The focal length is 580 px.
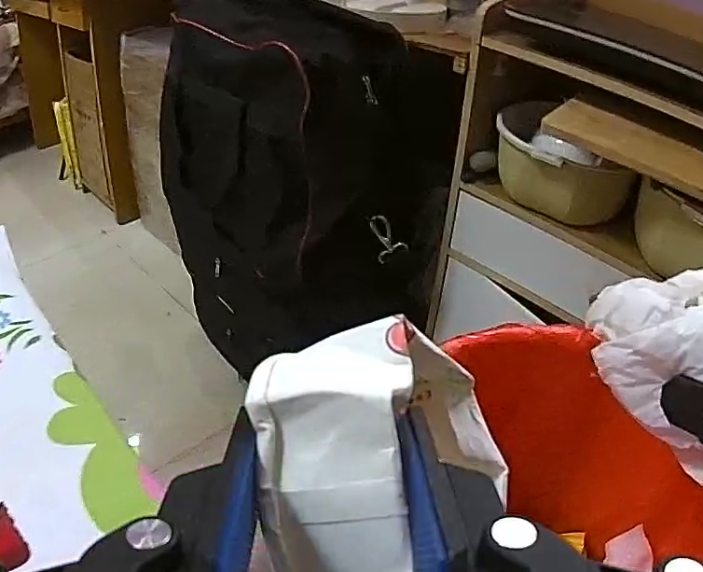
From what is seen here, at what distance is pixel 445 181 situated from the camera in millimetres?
804

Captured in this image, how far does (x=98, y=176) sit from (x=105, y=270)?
1.060 feet

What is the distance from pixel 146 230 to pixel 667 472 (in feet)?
4.90

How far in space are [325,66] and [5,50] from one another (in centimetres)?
173.8

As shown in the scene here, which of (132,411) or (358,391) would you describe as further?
(132,411)

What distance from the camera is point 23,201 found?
1679 millimetres

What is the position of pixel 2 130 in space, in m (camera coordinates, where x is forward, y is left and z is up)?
(2.123, 1.528, 0.686)

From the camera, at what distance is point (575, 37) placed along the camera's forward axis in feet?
1.86

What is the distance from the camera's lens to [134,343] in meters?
1.21

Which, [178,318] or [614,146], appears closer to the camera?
[614,146]

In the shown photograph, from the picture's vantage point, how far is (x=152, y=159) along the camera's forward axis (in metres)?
1.32

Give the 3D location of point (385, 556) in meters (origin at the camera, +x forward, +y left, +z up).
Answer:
(0.102, -0.007, -0.052)

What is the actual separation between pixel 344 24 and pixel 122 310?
901 mm

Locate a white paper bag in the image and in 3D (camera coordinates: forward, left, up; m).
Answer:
[350,492], at (0.105, 0.000, -0.039)

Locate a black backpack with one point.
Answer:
(287,157)

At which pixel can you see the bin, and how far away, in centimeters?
(568, 445), 35.4 centimeters

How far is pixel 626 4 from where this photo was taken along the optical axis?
29.09 inches

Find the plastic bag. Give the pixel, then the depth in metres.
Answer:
(696,343), 0.166 metres

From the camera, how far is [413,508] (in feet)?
0.31

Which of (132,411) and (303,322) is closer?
(303,322)

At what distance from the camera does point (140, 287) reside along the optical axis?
1.36 m
